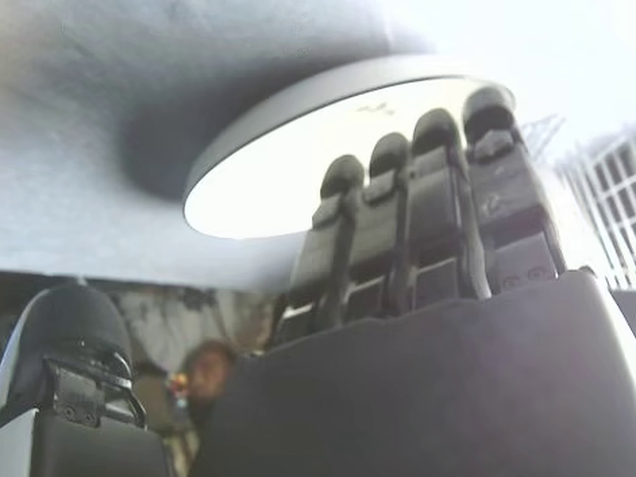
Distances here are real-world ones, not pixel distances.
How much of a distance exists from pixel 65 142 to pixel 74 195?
54mm

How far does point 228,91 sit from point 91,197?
0.107 m

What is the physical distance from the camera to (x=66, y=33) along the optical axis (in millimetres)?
137

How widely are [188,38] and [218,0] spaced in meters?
0.019

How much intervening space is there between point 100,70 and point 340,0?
88 mm

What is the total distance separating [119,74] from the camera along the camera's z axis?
0.535ft

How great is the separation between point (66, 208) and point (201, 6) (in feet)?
0.511

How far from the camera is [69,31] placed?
0.450 ft

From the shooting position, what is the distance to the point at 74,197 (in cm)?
24.0

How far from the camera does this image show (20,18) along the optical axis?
127mm

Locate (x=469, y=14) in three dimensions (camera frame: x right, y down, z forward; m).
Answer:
(0.067, -0.099, 0.195)

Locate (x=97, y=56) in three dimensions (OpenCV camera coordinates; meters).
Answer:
(-0.072, -0.060, 0.151)

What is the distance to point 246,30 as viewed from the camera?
0.162 meters

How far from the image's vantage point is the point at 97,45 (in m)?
0.146

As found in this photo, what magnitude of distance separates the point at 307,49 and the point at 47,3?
0.091 metres

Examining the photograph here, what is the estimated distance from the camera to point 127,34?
146mm

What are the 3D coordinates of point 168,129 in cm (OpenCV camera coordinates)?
(-6.8, -5.0, 20.7)

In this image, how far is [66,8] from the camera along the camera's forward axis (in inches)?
5.09
